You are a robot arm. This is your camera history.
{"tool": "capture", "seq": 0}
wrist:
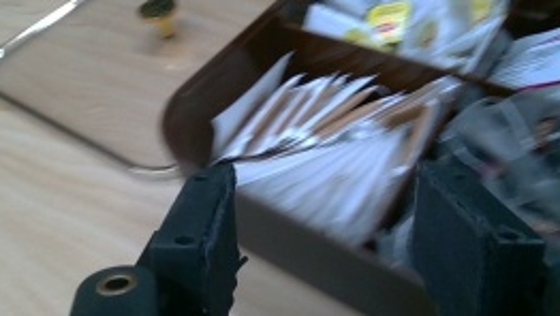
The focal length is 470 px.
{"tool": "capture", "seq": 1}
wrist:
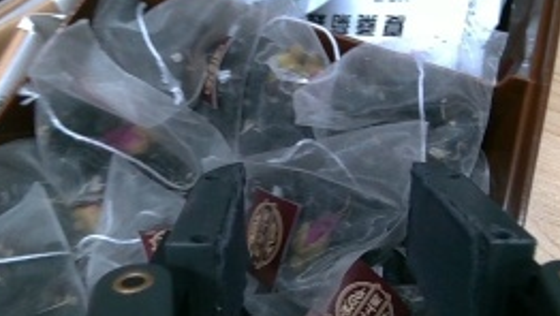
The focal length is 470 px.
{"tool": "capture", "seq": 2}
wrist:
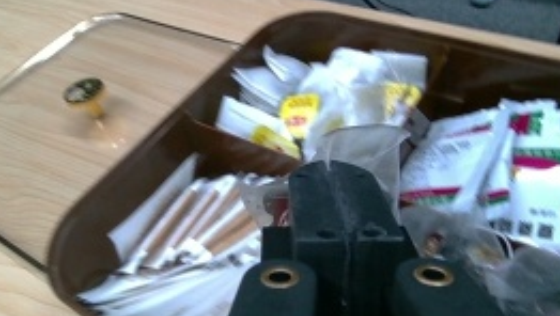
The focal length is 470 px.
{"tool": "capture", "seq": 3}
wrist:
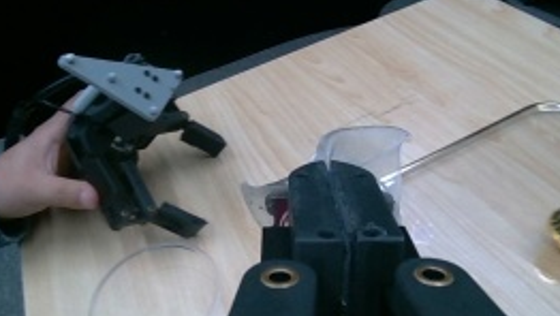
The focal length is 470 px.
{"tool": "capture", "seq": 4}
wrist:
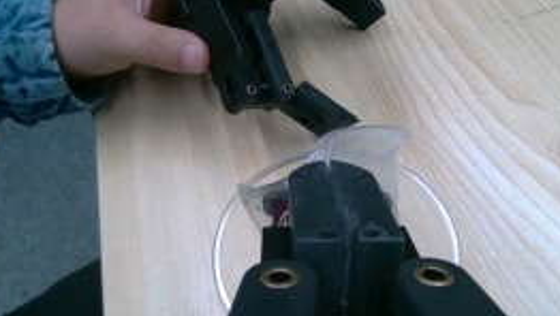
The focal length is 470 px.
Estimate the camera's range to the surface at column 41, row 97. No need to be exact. I'd estimate 10 inches.
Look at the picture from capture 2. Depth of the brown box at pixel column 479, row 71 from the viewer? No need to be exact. It's 12 inches away.
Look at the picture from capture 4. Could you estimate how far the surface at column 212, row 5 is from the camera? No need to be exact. Somewhere near 9 inches.
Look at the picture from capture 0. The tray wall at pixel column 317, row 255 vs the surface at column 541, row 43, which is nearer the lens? The tray wall at pixel column 317, row 255 is closest.
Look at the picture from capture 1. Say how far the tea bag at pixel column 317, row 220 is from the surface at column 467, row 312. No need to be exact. It comes to 2 inches.
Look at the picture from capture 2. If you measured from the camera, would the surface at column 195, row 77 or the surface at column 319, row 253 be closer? The surface at column 319, row 253.
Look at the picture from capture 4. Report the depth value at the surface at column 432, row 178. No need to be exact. The surface at column 432, row 178 sits about 10 inches away.
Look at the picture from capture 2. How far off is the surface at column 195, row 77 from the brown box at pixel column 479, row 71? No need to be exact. About 9 inches apart.
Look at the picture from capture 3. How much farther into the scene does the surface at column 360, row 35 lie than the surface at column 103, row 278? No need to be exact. My estimate is 8 inches.
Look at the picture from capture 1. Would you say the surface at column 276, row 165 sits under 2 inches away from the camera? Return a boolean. False
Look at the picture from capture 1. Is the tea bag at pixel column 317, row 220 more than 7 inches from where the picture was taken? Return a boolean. False
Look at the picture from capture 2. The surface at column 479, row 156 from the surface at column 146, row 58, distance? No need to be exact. ~13 inches
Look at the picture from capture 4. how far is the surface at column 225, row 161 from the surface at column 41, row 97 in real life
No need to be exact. They're about 4 inches apart.
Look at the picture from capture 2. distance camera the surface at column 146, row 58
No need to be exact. 18 inches from the camera.
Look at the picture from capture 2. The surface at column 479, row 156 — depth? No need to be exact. Somewhere near 10 inches.
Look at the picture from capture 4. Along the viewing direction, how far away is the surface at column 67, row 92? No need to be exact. 10 inches from the camera.
